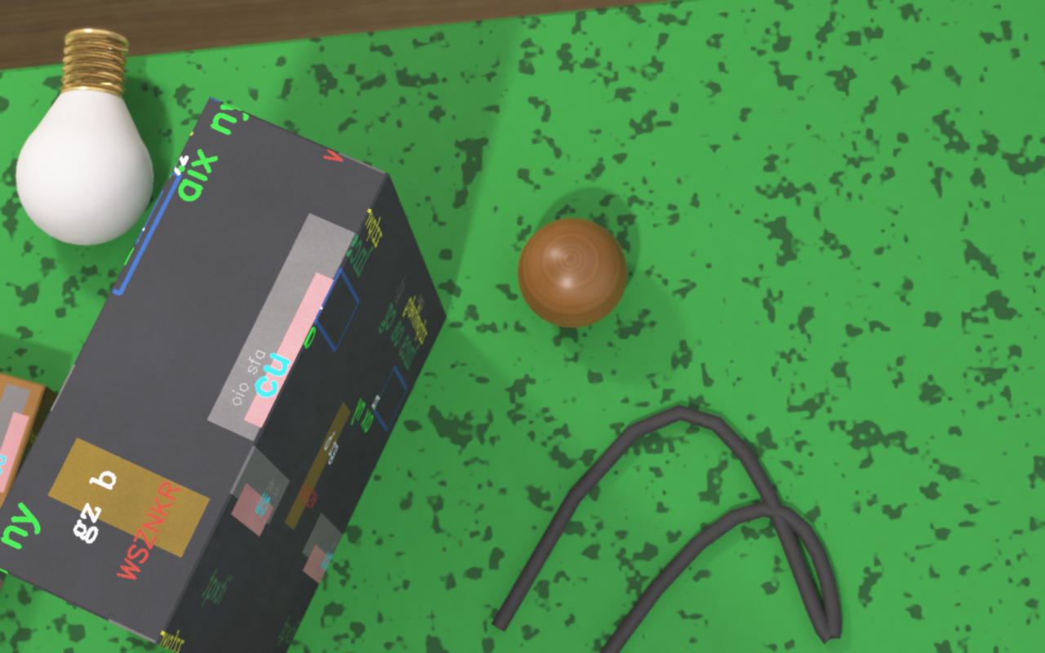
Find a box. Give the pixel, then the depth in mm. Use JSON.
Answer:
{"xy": [229, 395], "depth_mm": 706}

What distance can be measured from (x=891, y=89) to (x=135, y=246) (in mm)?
345

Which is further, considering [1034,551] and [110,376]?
[1034,551]

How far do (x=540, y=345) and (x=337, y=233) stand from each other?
0.673 ft

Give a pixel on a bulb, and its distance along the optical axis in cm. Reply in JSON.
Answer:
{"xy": [86, 149], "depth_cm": 88.1}

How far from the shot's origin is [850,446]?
890 mm

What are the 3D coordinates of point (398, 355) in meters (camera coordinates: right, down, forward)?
(-0.046, 0.011, 0.852)

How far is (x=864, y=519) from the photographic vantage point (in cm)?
88.3

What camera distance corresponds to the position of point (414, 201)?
0.923 meters

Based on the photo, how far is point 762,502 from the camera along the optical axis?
882mm

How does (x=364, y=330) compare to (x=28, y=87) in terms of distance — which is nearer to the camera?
(x=364, y=330)

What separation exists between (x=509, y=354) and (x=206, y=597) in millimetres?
219

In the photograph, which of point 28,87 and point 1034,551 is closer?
point 1034,551

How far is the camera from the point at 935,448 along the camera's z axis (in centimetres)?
88.8

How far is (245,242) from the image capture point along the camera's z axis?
2.350 feet

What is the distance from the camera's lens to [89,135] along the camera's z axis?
0.884m

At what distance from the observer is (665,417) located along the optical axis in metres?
0.890

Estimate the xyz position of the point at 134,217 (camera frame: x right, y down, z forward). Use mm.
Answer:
(-152, -43, 899)

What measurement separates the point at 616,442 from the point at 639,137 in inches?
4.97
